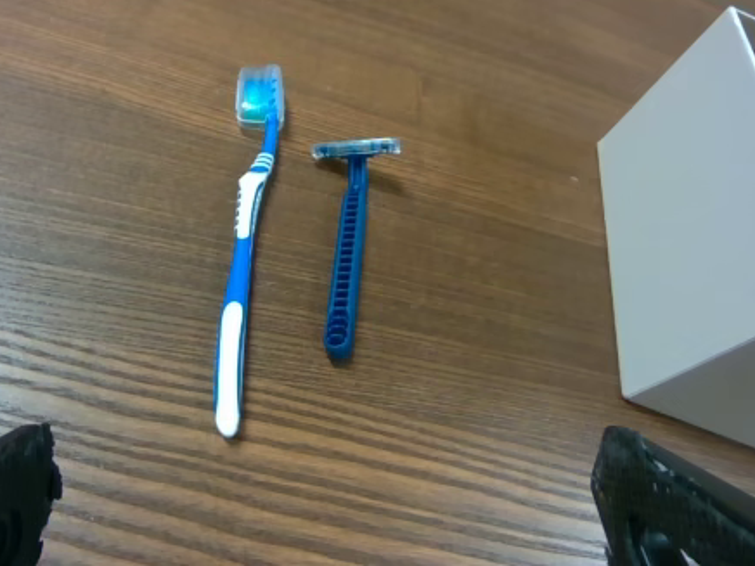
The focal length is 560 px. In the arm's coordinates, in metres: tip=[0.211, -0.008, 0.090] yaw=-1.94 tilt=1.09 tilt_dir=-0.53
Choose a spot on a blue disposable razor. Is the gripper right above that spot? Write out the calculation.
Blue disposable razor: at (355, 151)
Where the gripper would land: (228, 543)
Gap right in the picture ≈ 0.042 m
Gap up in the picture ≈ 0.174 m
Picture right, in the arm's axes = (cos(yaw), sin(yaw)) = (cos(-1.94), sin(-1.94)) = (-0.361, -0.933)
Picture up, in the arm's axes = (-sin(yaw), cos(yaw)) = (0.933, -0.361)
Move = gap right * picture right + gap up * picture up = 0.042 * (-0.361, -0.933) + 0.174 * (0.933, -0.361) = (0.147, -0.102) m
Goal = tip + move = (0.211, -0.008) + (0.147, -0.102) = (0.358, -0.110) m
Length of the move = sqrt(0.147^2 + (-0.102)^2) = 0.179 m
Lined up (within 0.02 m)? 0.179 >= 0.02, so no
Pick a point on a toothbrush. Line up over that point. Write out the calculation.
Toothbrush: at (260, 96)
Where the gripper would land: (228, 543)
Gap right in the picture ≈ -0.008 m (as if seen from straight overhead; perspective puts the point's pixel right of the landing spot)
Gap up in the picture ≈ 0.200 m
Picture right, in the arm's axes = (cos(yaw), sin(yaw)) = (cos(-1.94), sin(-1.94)) = (-0.361, -0.933)
Picture up, in the arm's axes = (-sin(yaw), cos(yaw)) = (0.933, -0.361)
Move = gap right * picture right + gap up * picture up = -0.008 * (-0.361, -0.933) + 0.200 * (0.933, -0.361) = (0.189, -0.065) m
Goal = tip + move = (0.211, -0.008) + (0.189, -0.065) = (0.400, -0.073) m
Length of the move = sqrt(0.189^2 + (-0.065)^2) = 0.200 m
Lined up before moving (within 0.02 m)? 0.200 >= 0.02, so no
